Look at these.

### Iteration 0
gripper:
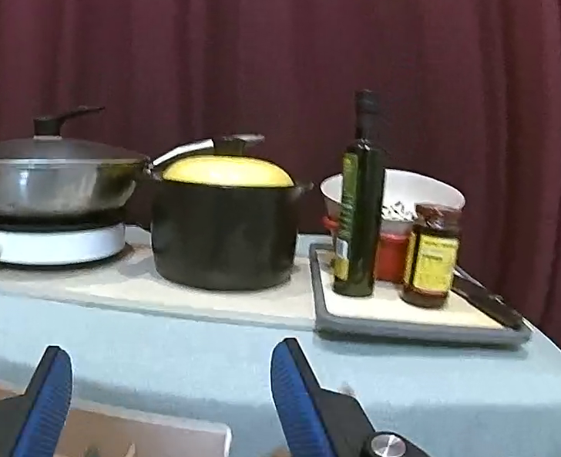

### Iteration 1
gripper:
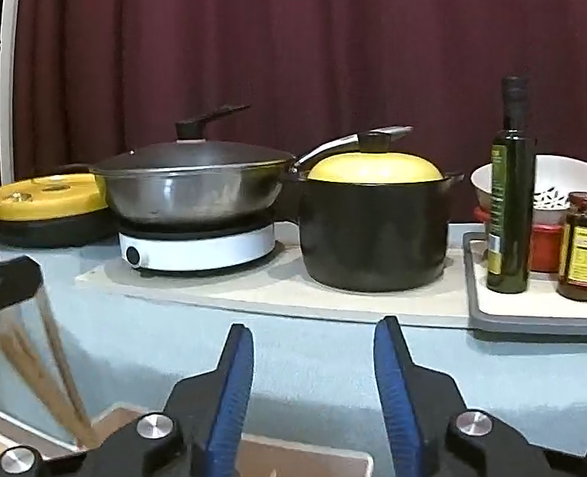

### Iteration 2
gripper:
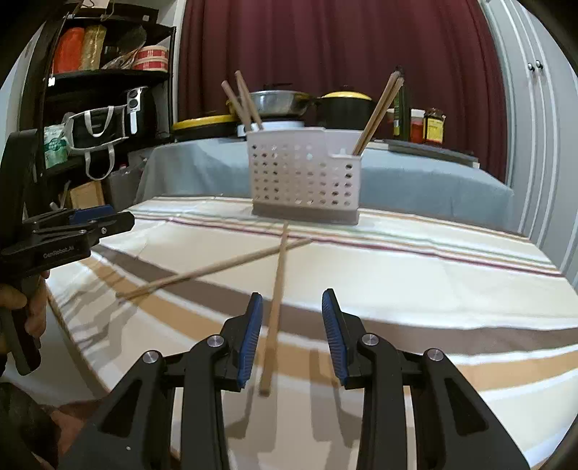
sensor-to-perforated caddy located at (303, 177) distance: 32 centimeters
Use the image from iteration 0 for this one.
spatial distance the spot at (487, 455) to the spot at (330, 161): 65 centimeters
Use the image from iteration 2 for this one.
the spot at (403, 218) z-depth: 36 centimeters
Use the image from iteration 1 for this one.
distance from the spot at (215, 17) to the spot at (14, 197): 61 centimeters
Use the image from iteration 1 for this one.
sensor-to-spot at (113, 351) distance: 56 centimeters
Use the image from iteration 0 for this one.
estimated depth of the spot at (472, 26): 87 centimeters
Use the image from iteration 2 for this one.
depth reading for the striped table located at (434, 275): 21 centimeters
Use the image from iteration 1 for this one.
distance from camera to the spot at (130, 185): 62 centimeters
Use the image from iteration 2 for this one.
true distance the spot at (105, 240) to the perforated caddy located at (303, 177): 38 centimeters
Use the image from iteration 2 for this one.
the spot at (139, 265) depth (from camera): 23 centimeters
